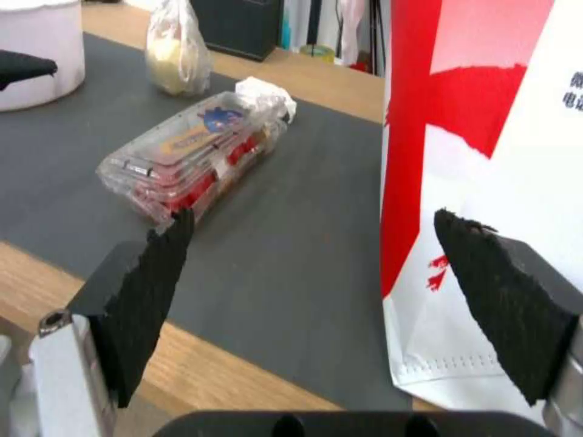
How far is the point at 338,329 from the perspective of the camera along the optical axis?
0.773 ft

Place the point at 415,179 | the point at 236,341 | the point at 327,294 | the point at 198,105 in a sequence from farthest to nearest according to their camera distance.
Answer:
the point at 198,105 > the point at 327,294 > the point at 236,341 > the point at 415,179

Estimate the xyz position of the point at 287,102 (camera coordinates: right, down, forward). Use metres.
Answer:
(-0.008, -0.133, 0.448)

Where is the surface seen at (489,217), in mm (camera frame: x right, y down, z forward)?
(102, 0, 151)

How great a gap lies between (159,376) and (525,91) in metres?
0.236

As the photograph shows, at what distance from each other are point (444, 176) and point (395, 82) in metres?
0.064

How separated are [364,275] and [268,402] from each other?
12.9cm

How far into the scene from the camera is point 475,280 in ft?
0.331

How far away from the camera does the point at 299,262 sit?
27.6cm

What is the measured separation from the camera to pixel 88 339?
69mm

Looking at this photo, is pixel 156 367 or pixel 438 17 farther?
pixel 156 367

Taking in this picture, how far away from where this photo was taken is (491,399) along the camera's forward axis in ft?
0.576

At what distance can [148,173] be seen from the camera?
10.52 inches

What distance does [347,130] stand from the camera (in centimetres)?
47.4

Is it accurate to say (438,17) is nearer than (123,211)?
Yes

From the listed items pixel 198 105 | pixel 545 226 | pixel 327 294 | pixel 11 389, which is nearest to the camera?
pixel 11 389

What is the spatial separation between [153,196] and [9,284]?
111 millimetres

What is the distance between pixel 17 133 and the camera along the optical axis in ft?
1.090

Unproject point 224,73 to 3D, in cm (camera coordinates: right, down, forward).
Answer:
(-13.1, -21.0, 56.3)

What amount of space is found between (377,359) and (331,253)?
90 mm

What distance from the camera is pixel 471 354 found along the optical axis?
0.174 m

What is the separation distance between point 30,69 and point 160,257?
0.193 m

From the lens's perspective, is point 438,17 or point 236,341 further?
point 236,341
